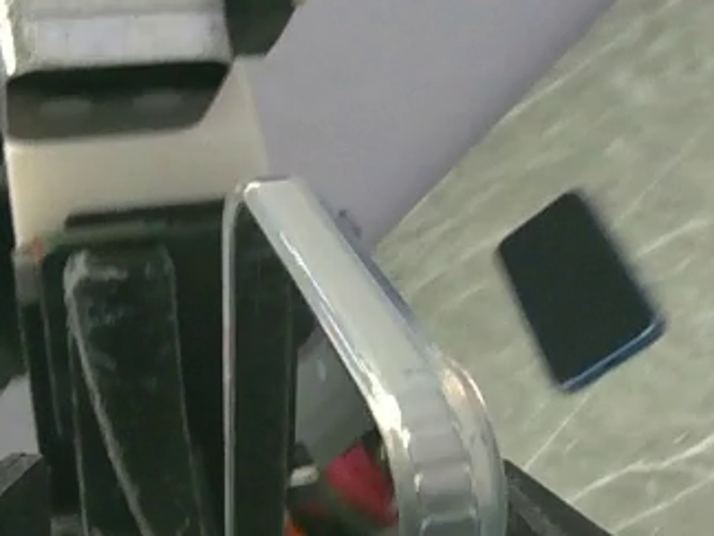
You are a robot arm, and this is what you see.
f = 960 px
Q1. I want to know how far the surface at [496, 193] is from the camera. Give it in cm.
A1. 72.2cm

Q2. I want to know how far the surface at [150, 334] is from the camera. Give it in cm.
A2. 19.3cm

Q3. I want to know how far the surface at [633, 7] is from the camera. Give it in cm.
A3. 75.0cm

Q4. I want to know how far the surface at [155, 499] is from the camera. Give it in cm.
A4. 18.9cm

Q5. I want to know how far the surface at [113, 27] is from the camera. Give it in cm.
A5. 16.9cm

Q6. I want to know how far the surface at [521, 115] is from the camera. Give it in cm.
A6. 76.2cm

